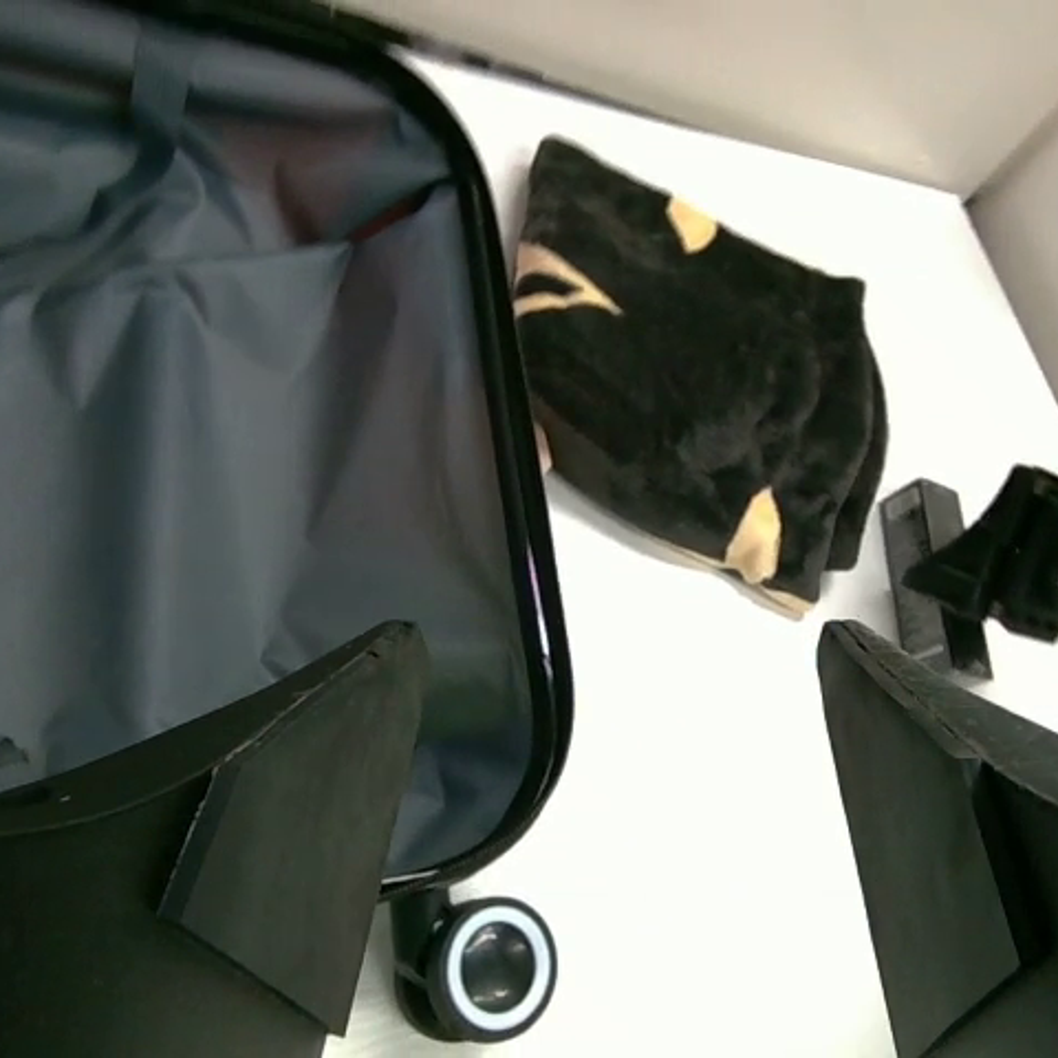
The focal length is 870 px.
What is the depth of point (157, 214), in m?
0.418
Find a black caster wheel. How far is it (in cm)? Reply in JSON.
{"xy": [477, 964], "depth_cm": 33.7}
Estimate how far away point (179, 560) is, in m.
0.373
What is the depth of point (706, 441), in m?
0.511
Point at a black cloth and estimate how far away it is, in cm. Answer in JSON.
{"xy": [706, 380], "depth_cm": 51.1}
